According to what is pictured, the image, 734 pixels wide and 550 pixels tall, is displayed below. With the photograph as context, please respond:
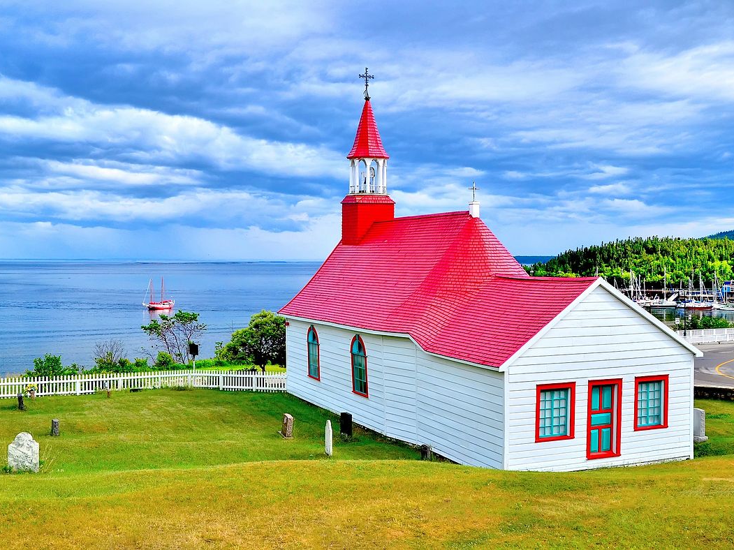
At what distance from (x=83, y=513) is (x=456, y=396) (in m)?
10.7

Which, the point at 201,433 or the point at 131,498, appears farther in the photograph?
the point at 201,433

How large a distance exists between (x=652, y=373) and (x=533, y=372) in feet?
13.1

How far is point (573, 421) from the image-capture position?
19032 mm

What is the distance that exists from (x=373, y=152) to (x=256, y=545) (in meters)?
23.0

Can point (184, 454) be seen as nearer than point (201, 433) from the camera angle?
Yes

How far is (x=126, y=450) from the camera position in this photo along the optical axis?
21.2 metres

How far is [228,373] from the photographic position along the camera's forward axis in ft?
114

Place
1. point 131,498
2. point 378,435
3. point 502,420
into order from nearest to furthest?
point 131,498
point 502,420
point 378,435

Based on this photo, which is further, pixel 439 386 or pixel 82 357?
pixel 82 357

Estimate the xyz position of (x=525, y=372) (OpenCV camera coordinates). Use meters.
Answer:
(4.07, 2.50, 18.33)

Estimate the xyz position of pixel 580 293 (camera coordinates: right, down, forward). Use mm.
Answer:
(5647, 489, 18893)

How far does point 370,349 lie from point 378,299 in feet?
7.01

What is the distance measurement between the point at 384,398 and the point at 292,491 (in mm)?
9742

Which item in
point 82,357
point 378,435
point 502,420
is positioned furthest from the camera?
point 82,357

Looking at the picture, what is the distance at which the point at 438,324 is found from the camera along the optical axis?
2228cm

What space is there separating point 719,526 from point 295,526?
7.22 metres

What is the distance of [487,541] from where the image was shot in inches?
470

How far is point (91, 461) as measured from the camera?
19.8 m

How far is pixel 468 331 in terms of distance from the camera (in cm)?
2083

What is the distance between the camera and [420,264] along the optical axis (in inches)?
1015

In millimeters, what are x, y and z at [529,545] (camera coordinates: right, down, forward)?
(2662, 4428, 11687)

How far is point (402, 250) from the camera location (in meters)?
27.7
